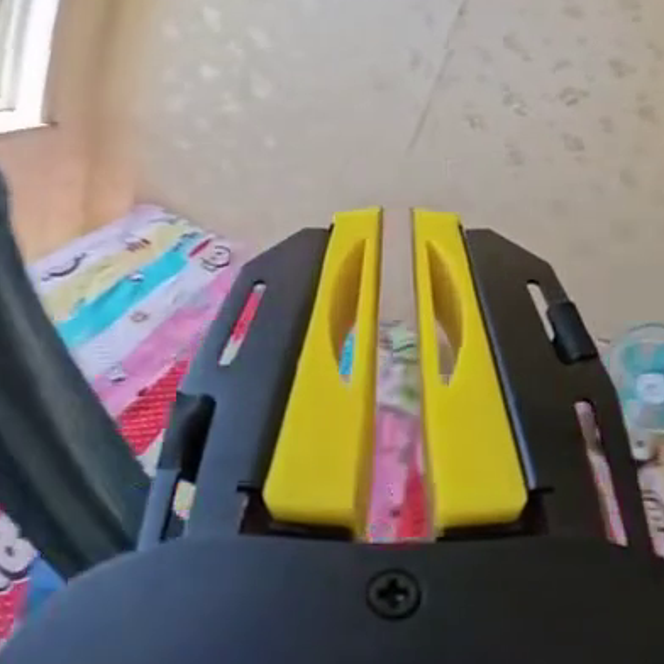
[request] i need the depth for the spot at (x=558, y=154)
Reply in plain English.
[reply] It's about 131 cm away.
[request] Camera-to-spot at (x=593, y=290) range? Reply in plain English.
[reply] It's about 147 cm away.
[request] Verify: the spot at (x=246, y=61) has smaller depth from the camera than the spot at (x=446, y=65).
[reply] Nope
